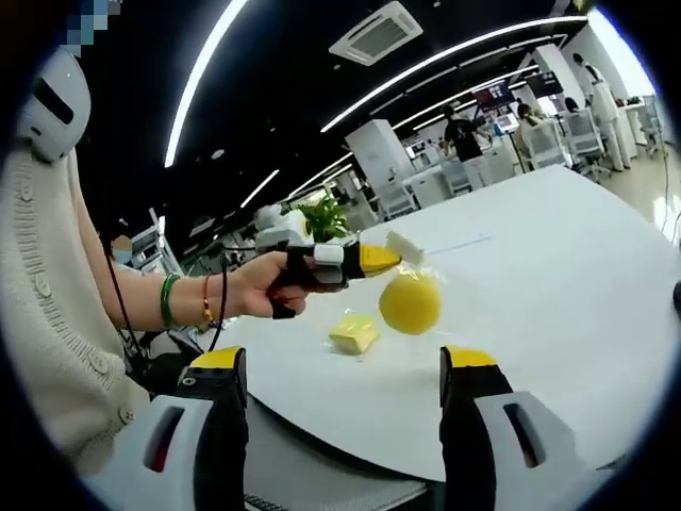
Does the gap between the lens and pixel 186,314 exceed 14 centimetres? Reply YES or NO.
YES

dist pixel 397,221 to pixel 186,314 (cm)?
Around 119.6 centimetres

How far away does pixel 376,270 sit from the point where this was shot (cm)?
Around 26.0 centimetres

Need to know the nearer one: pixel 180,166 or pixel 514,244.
Pixel 514,244

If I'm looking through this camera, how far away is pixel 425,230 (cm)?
Around 88.5 centimetres

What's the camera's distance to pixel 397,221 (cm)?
Around 127.3 centimetres

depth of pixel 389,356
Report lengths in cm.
Around 36.0 centimetres

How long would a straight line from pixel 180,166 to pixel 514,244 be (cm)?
Around 407.0 centimetres

